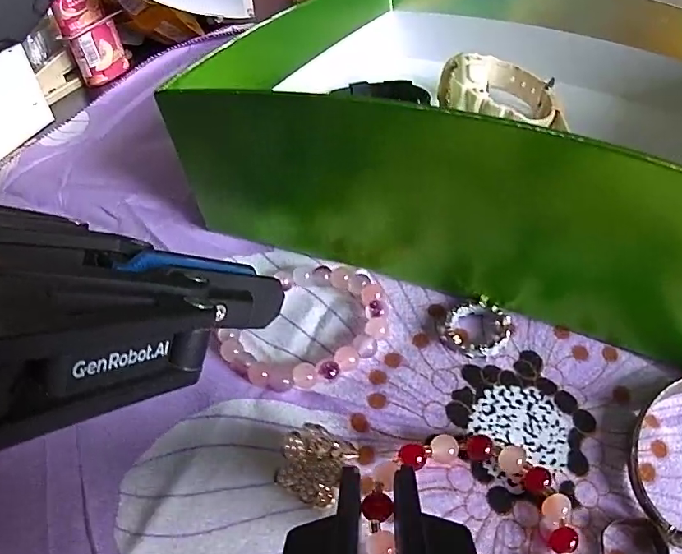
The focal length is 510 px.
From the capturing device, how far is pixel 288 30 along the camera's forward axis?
0.23m

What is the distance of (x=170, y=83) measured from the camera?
7.04 inches

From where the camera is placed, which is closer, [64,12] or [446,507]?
[446,507]

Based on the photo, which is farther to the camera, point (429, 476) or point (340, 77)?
point (340, 77)

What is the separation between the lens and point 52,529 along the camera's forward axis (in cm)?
13.5

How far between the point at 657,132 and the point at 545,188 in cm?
17.9

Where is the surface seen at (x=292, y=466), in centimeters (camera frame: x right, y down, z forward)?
(-1.4, 5.4, 13.8)

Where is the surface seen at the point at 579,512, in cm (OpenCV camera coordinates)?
(6.6, 6.3, 11.7)

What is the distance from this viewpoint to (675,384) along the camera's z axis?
0.13m

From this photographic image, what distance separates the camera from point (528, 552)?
0.367 feet

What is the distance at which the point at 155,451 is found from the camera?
15.2 centimetres

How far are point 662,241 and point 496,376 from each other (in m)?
0.07

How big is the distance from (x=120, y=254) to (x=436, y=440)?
0.369 ft

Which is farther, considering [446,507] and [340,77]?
[340,77]

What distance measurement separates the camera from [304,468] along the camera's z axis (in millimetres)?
136

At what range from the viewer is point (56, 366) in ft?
0.22

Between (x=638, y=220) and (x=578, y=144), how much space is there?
0.088ft

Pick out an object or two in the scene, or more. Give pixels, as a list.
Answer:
- pink bracelet [338,345]
- sparkly ring [479,328]
- plain ring [635,551]
